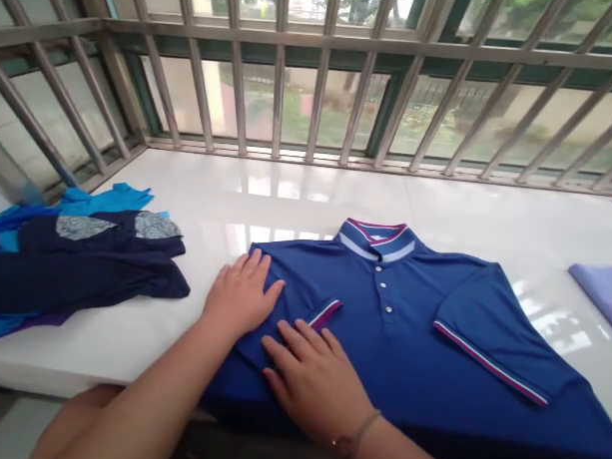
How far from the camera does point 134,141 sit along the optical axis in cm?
87.7

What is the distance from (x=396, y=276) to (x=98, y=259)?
1.732 feet

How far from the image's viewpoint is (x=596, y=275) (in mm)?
634

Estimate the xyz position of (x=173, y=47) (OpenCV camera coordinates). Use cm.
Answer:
(-34.6, -62.0, 67.7)

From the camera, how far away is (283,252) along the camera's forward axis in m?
0.648

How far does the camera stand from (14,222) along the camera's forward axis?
0.522 meters

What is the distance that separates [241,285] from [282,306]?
3.28 inches

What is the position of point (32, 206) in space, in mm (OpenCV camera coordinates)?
(-525, -58, 582)

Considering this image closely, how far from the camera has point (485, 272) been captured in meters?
0.646

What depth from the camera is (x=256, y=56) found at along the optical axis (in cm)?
63.6

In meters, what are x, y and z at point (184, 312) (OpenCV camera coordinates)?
(-0.194, 0.167, 0.540)

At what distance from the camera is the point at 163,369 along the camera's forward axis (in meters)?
0.414

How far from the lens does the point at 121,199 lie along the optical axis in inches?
27.21

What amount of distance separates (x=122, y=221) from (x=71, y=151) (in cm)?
30.4

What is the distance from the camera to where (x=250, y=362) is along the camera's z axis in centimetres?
51.3
